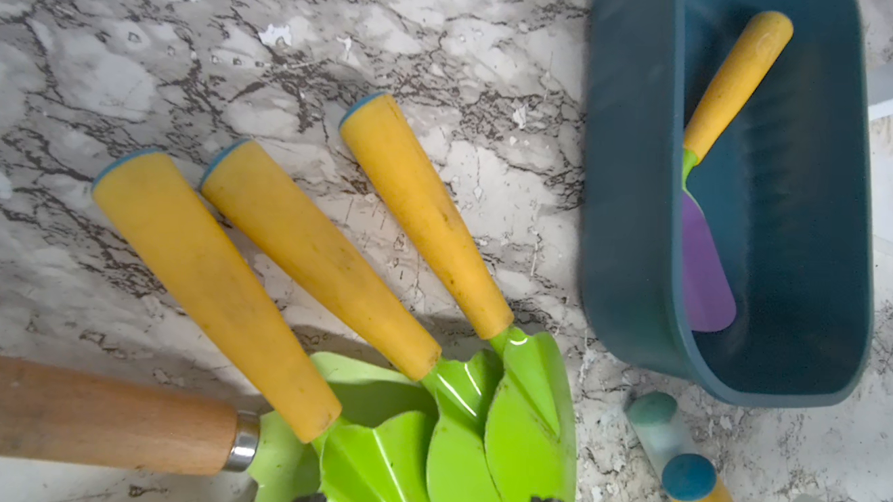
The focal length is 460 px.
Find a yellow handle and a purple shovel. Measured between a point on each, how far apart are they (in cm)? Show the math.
Yellow handle: pixel (376, 131), depth ≈ 17.2 cm
Purple shovel: pixel (710, 300), depth ≈ 26.5 cm
Gap across the image ≈ 19.6 cm
Depth gap = 26.5 - 17.2 = 9.3 cm
Straight-line distance = √(gap across the image² + depth gap²) = √(19.6² + 9.3²) = 21.7 cm
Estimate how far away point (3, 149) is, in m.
0.143
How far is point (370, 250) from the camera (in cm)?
19.4
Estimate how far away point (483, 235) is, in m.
0.220
